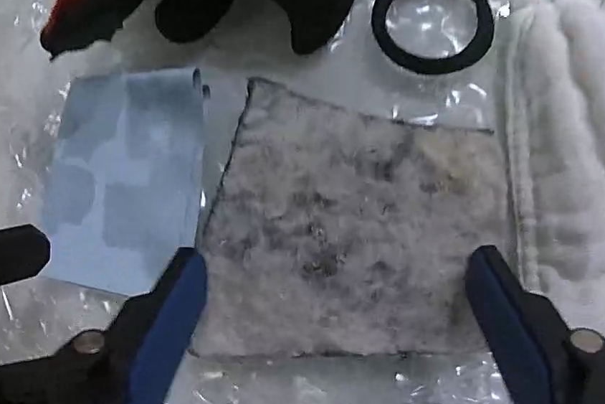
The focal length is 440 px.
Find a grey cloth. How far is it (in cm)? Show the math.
Location: (344, 226)
Edge pixels: (331, 354), (384, 119)
Size in the image = sqrt((384 - 331)^2 + (354 - 119)^2) = 241 px
Actual size: about 7.6 cm
Distance = focal length * actual size / size in the image = 440 * 7.6 / 241 = 13.9 cm
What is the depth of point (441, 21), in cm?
16.1
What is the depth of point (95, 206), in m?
0.15
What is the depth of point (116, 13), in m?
0.14
